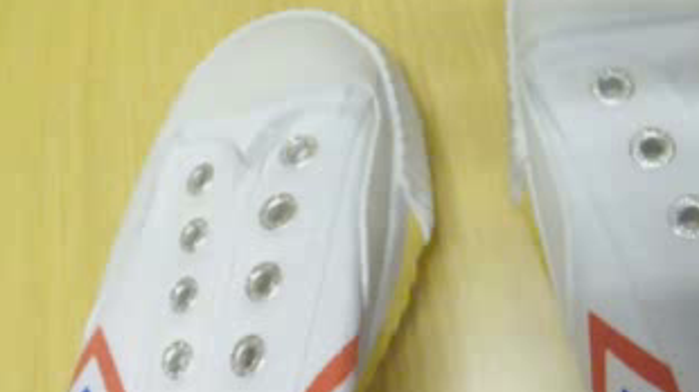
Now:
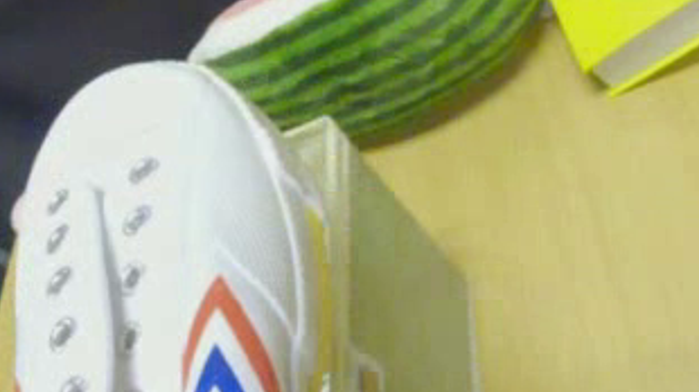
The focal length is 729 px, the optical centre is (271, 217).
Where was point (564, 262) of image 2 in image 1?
[32, 95]
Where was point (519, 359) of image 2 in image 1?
out of view
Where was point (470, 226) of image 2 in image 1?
out of view
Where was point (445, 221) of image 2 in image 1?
out of view
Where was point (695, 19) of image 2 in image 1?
out of view
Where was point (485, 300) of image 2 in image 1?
out of view
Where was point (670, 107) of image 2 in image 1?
out of view
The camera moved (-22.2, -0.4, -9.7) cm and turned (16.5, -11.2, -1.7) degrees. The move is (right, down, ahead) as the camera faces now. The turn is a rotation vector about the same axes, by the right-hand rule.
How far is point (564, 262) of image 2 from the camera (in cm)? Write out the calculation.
Match in image 1: (32, 95)
Lens distortion: too large to triangulate
Depth by eye ≈ 41.9 cm
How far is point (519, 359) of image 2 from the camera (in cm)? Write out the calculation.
Match in image 1: out of view, so can't triangulate
Depth by eye ≈ 40.1 cm
